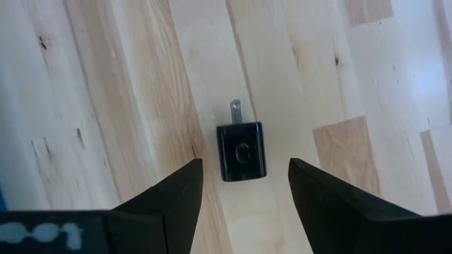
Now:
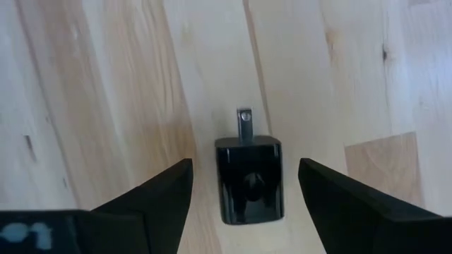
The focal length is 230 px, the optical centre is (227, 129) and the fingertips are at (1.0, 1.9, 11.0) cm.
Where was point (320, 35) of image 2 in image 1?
[288, 50]
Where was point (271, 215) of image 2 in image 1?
[257, 174]
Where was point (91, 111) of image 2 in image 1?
[124, 110]
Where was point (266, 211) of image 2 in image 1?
[253, 171]
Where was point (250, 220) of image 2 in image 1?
[241, 178]
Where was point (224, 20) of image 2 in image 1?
[219, 41]
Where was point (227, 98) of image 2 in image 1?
[223, 96]
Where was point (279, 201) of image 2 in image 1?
[262, 164]
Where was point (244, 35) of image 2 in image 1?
[233, 51]
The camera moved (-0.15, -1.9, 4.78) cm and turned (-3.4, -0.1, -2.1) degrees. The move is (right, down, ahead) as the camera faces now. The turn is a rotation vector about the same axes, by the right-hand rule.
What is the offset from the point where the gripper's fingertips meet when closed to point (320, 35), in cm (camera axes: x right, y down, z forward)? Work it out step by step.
Match in image 1: (288, 50)
Lens distortion: small
With the camera's turn undone = (288, 50) rotated by (3.4, 0.1, 2.1) degrees = (293, 37)
Parallax in x = 293 − 320 = -27 px
Pixels from centre = 293 − 227 = 66 px
Depth = (focal length × move right − pixels from centre × move ahead) ÷ parallax = (230 × (-0.15) − 66 × 4.78) ÷ (-27) = (-34.5 − 315.48) ÷ (-27) = -349.98 ÷ (-27) = 13.0 cm
Right of the camera = (x − centre x) × depth ÷ focal length = (320 − 227) × 13.0 ÷ 230 = 5.3 cm
Down from the camera = (y − centre y) × depth ÷ focal length = (35 − 129) × 13.0 ÷ 230 = -5.3 cm
From the fingertips = (right, down, depth) − fingertips = (5.3, -5.3, 13.0) − (1.0, 1.9, 11.0) = (4.3, -7.2, 2.0) cm
Would closing now pinch that exact spot? no
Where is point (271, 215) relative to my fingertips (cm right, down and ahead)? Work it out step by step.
Match in image 1: (257, 174)
Lens distortion: small
With the camera's turn undone = (257, 174) rotated by (3.4, 0.1, 2.1) degrees = (256, 161)
Parallax in y = 161 − 215 = -54 px
Pixels from centre = 161 − 129 = 32 px
Depth = (focal length × move down − pixels from centre × move ahead) ÷ parallax = (230 × (-1.9) − 32 × 4.78) ÷ (-54) = (-437 − 152.96) ÷ (-54) = -589.96 ÷ (-54) = 10.9 cm
Right of the camera = (x − centre x) × depth ÷ focal length = (271 − 227) × 10.9 ÷ 230 = 2.1 cm
Down from the camera = (y − centre y) × depth ÷ focal length = (215 − 129) × 10.9 ÷ 230 = 4.1 cm
From the fingertips = (right, down, depth) − fingertips = (2.1, 4.1, 10.9) − (1.0, 1.9, 11.0) = (1.1, 2.2, -0.1) cm
Would closing now pinch that exact spot? no
